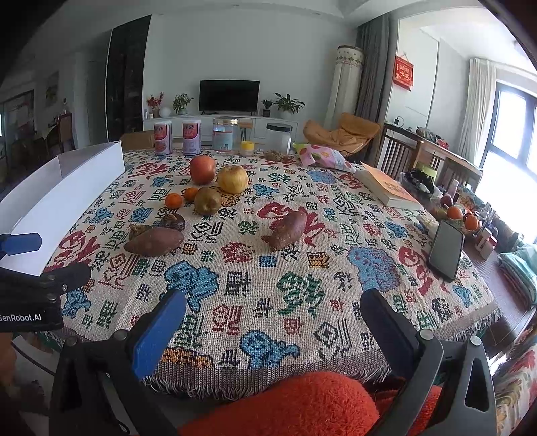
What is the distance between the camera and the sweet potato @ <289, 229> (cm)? 30.3 centimetres from the camera.
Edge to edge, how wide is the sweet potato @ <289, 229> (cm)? It measures about 4.0 centimetres.
